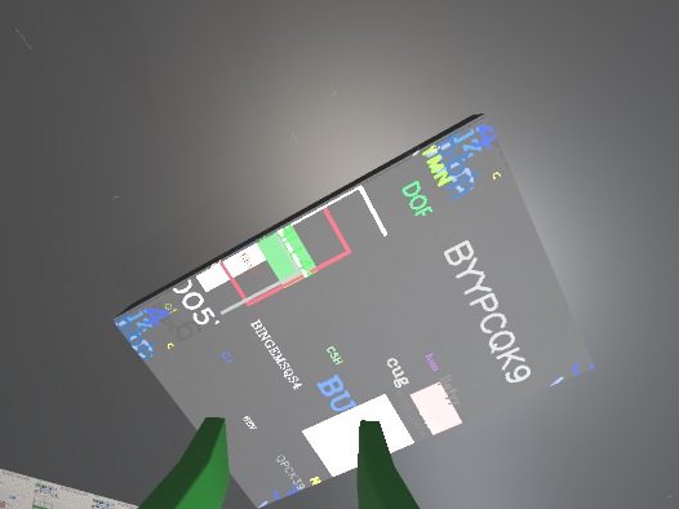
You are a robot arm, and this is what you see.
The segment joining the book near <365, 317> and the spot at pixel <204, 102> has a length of 113 millimeters.
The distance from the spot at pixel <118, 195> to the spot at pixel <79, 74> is 51 millimeters.
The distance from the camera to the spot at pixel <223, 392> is 194 millimeters.
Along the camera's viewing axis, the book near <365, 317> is 182 millimeters out.
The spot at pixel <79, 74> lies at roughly 171 millimeters from the camera.
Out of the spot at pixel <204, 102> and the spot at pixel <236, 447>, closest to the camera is the spot at pixel <204, 102>.
